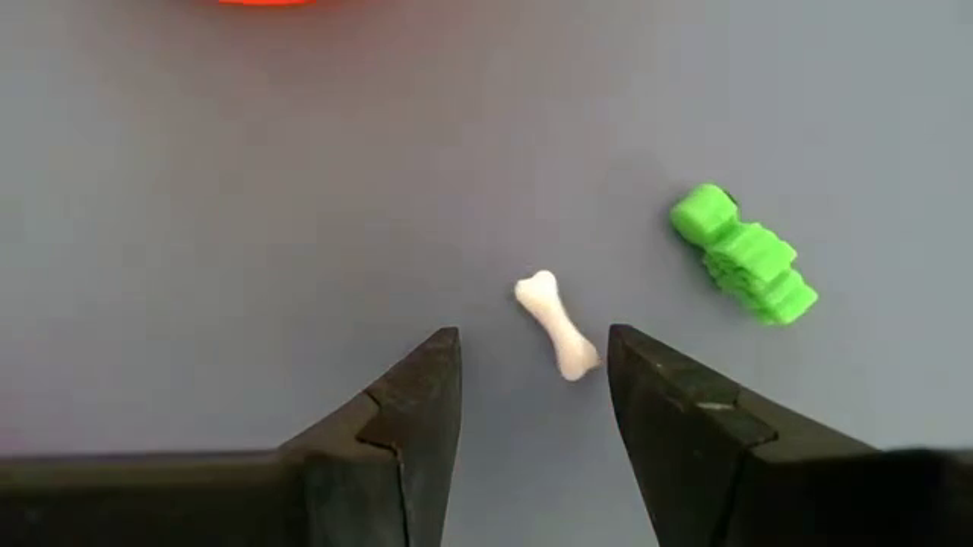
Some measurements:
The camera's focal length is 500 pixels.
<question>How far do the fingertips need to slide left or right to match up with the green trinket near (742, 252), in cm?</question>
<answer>My estimate is 4.4 cm to the right.</answer>
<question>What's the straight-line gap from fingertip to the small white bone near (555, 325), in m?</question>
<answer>Distance is 0.008 m.</answer>
